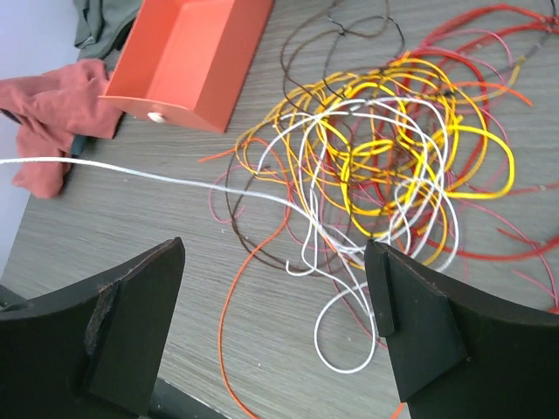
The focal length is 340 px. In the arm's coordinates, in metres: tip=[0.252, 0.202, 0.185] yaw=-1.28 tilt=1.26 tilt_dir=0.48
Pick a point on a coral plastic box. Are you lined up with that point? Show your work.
Coral plastic box: pixel (183, 65)
Where the gripper would land if it went straight down: (377, 287)
Gap right in the image ≈ -0.242 m
Gap up in the image ≈ 0.318 m
Image right, in the arm's axes = (cos(yaw), sin(yaw)) = (cos(-1.28), sin(-1.28)) = (0.287, -0.958)
Image up, in the arm's axes = (-sin(yaw), cos(yaw)) = (0.958, 0.287)
Move = gap right × image right + gap up × image up = -0.242 × (0.287, -0.958) + 0.318 × (0.958, 0.287) = (0.235, 0.323) m
Target = tip + move = (0.252, 0.202) + (0.235, 0.323) = (0.487, 0.525) m
Distance to move = √(0.235² + 0.323²) = 0.399 m
Lined up (within 0.02 m)? 0.399 ≥ 0.02, so no
